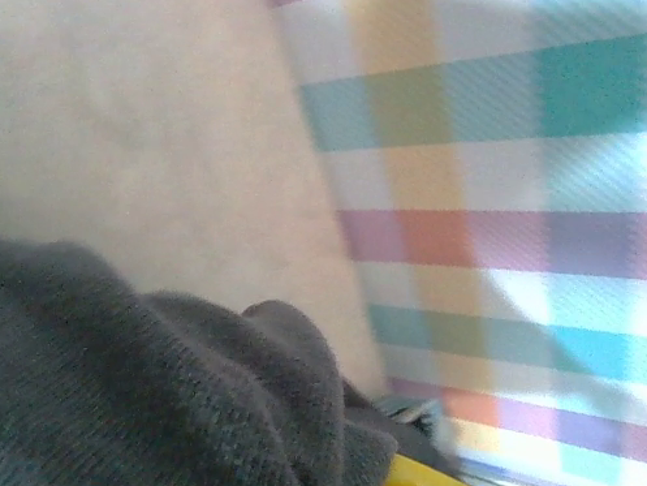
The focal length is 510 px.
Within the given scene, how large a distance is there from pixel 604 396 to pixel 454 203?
35.1cm

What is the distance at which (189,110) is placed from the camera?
0.46 meters

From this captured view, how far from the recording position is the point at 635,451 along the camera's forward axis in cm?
73.9

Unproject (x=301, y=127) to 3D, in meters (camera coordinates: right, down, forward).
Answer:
(-0.027, -0.136, 0.608)

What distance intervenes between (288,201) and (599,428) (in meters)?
0.56

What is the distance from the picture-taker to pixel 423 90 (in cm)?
53.8

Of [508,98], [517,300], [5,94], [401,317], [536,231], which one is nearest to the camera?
[5,94]

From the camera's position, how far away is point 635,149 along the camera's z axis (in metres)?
0.48

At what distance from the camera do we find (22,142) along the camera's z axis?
13.13 inches

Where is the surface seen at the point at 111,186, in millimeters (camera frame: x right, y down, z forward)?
(-166, -44, 393)

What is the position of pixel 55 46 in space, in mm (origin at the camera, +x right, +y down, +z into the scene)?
(-186, -137, 350)

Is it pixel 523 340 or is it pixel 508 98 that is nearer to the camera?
pixel 508 98

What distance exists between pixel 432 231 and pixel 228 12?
1.128ft

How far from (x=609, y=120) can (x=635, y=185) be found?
0.07m

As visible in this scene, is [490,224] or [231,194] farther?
[490,224]

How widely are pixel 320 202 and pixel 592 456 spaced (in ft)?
1.92

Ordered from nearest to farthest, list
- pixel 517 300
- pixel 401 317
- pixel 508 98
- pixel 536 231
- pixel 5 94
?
1. pixel 5 94
2. pixel 508 98
3. pixel 536 231
4. pixel 517 300
5. pixel 401 317

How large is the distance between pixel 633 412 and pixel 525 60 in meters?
0.51

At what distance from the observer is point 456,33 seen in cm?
48.9

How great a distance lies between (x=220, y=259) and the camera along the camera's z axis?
0.50 metres

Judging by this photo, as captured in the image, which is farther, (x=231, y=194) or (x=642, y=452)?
(x=642, y=452)

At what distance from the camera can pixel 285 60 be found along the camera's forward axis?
1.882 ft

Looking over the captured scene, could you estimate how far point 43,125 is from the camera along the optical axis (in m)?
0.34
